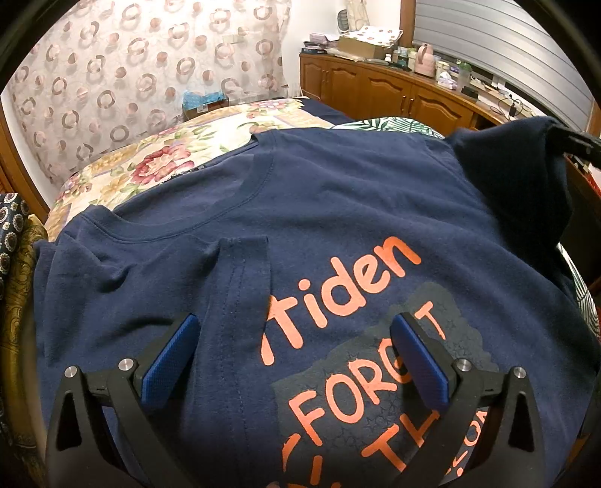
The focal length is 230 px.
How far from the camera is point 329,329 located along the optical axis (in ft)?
0.351

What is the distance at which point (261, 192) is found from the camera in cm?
16.0

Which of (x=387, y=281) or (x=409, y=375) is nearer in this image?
(x=409, y=375)

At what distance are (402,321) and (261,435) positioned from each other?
8.1 centimetres

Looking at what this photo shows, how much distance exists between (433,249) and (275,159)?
0.136 m

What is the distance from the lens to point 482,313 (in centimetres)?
10.7

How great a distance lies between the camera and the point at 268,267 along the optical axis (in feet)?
0.405

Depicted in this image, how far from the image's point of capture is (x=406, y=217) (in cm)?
14.7

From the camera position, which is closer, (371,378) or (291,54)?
(371,378)

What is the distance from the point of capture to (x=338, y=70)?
1.219 meters

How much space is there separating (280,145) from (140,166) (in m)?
0.803

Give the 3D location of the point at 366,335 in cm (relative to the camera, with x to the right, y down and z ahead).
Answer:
(3.5, 4.0, 10.4)

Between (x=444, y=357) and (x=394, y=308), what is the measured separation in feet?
0.154

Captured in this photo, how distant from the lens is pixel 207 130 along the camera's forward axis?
0.842 metres

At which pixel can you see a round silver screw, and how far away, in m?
(126,364), 0.062 m

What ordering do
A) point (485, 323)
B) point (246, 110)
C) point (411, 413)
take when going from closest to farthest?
point (411, 413)
point (485, 323)
point (246, 110)

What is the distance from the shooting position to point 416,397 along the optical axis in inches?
3.29

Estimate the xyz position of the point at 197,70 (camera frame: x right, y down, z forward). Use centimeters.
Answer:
(-68.6, -128.3, 114.8)
